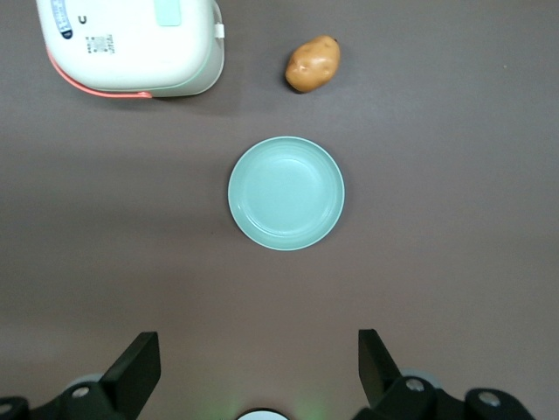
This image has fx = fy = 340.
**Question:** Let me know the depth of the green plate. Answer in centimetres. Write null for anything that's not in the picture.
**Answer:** 59.2

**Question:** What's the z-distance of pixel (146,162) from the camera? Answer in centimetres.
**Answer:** 58.6

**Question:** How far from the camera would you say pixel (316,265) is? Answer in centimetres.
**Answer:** 63.3

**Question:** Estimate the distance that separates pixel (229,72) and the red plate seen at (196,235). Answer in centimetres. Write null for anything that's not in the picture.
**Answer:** null

